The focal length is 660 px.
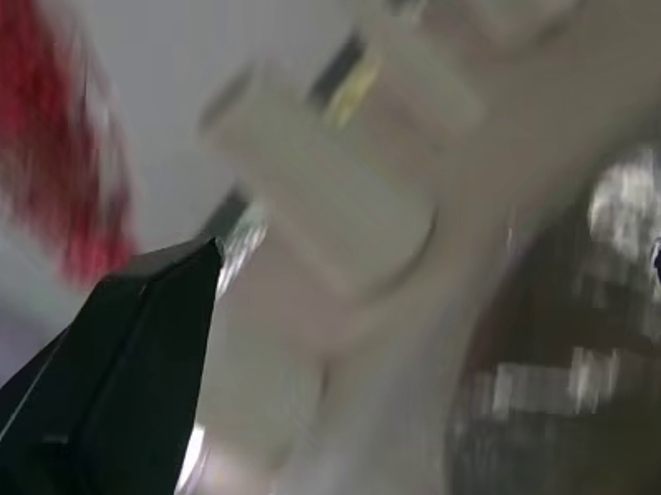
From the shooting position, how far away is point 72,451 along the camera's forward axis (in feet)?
0.21

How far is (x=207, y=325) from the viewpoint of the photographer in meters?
0.10

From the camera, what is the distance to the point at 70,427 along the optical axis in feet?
0.21

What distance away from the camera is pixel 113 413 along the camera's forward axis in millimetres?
68

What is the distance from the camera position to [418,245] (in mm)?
362

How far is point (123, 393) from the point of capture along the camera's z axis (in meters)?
0.07

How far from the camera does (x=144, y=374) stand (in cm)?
7.5

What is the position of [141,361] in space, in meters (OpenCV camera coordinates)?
(-0.021, 0.013, 0.074)

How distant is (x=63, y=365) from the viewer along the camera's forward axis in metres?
0.07

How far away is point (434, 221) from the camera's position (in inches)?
15.50

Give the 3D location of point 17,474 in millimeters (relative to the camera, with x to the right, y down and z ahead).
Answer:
(-28, 21, 62)

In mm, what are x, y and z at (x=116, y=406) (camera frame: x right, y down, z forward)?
(-22, 16, 69)
